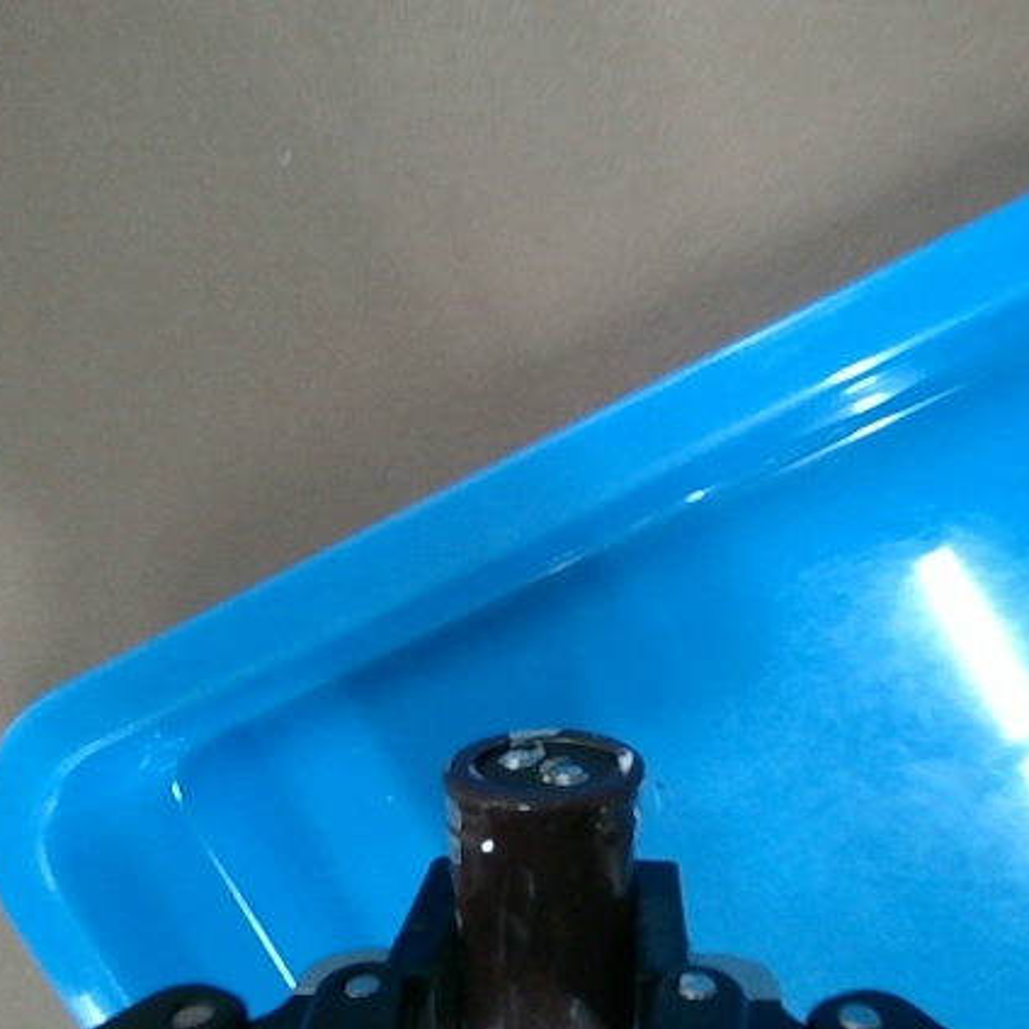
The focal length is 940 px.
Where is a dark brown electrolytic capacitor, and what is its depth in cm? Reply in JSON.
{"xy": [542, 802], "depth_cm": 13.1}
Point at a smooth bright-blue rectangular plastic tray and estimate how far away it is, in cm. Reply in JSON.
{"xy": [969, 593], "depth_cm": 17.8}
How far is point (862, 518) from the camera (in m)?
0.176
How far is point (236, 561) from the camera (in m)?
0.192
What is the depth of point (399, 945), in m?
0.132
